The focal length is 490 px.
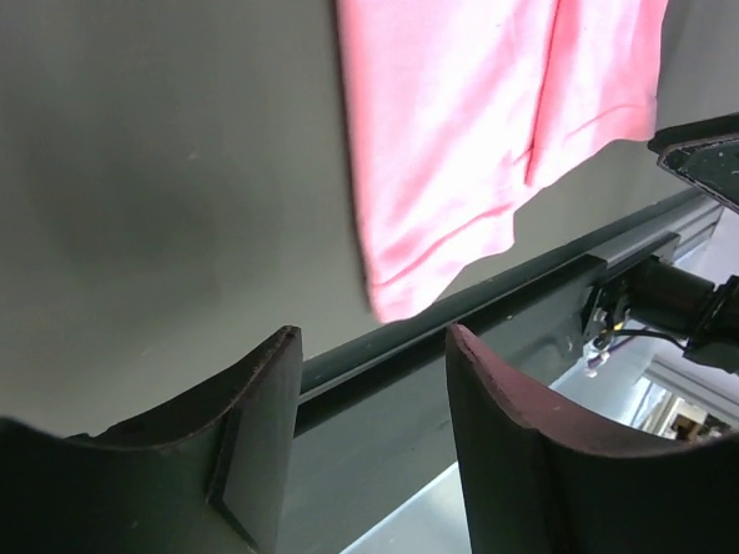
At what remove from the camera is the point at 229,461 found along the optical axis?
3.10 inches

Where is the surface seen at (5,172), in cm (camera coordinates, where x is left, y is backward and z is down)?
(7.7, -10.2, -2.2)

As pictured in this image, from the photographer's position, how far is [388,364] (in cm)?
26.0

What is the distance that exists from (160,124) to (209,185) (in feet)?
0.070

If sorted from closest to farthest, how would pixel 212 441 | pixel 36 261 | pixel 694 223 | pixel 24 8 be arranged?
pixel 212 441, pixel 24 8, pixel 36 261, pixel 694 223

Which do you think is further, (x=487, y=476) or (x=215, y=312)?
(x=215, y=312)

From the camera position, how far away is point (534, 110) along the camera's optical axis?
0.748ft

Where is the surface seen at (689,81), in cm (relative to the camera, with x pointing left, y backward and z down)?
(-24.2, -36.4, -14.8)

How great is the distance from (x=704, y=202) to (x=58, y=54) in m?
0.675

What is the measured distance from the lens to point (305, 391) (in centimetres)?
22.4

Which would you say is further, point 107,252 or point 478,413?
point 107,252

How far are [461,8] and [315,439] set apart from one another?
7.44 inches

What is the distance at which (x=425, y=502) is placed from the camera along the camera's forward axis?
1.197ft

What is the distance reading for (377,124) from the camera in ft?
0.541

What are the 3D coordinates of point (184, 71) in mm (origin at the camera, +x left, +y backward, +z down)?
(45, -117, -50)

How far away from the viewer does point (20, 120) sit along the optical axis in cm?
10.0

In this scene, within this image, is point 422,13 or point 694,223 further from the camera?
point 694,223

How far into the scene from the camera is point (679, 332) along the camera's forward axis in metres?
0.432

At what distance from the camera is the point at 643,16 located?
0.836 ft

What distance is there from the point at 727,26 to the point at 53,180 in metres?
0.462

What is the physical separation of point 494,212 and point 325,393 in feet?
0.390

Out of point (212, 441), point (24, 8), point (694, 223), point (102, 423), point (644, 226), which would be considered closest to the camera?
point (212, 441)

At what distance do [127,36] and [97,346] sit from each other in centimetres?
8.1
